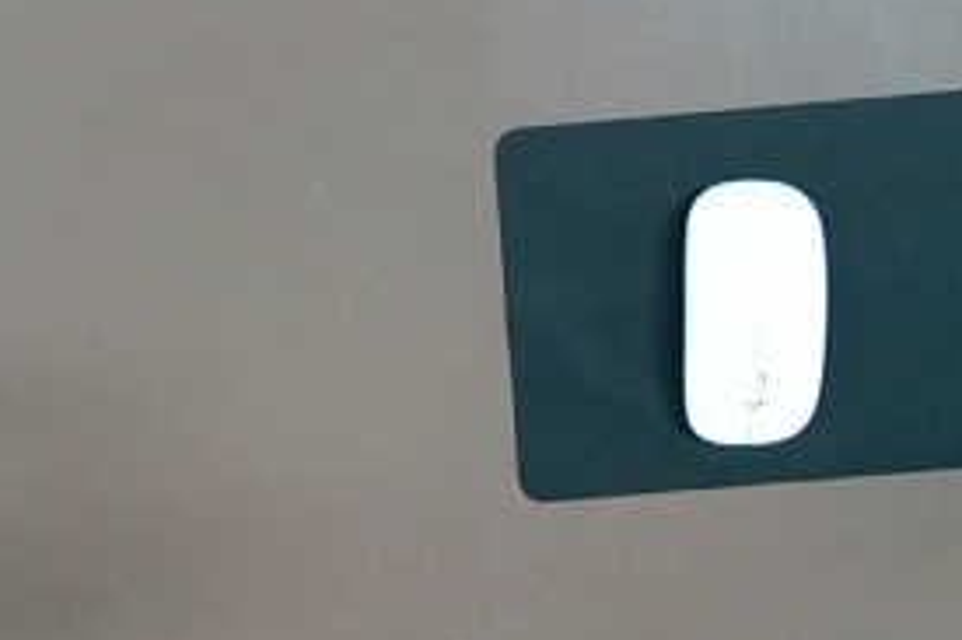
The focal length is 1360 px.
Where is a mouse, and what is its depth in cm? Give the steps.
Location: (757, 313)
Endpoints: (755, 180), (755, 445)
Span in the image = 445 - 180 = 265 px
Real span ≈ 11.3 cm
Depth = focal length × real span / span in the image = 1360 × 11.3 / 265 = 58.0 cm
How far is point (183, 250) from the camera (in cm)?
58.0
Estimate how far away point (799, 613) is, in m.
0.594
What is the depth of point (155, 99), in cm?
57.1
